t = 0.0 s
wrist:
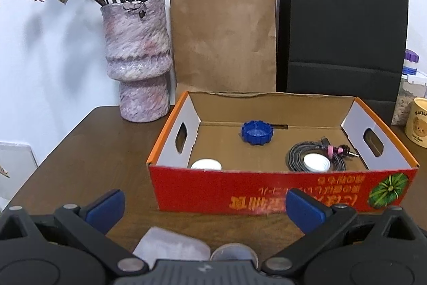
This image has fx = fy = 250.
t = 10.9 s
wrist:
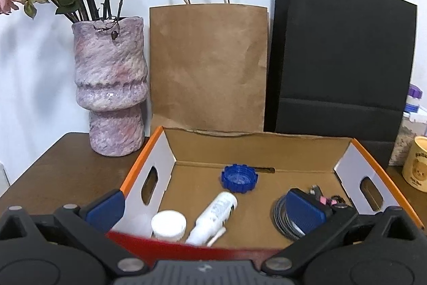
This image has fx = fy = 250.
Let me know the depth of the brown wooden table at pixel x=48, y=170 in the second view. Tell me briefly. 383 millimeters from the camera.
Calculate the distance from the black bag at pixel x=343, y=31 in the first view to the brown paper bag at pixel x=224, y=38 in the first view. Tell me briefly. Best guess: 223 millimeters.
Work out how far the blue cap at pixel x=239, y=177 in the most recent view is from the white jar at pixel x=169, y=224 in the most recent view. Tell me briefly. Roughly 130 millimeters.
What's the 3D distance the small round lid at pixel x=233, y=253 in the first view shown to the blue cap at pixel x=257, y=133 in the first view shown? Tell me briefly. Around 236 millimeters, point to point.
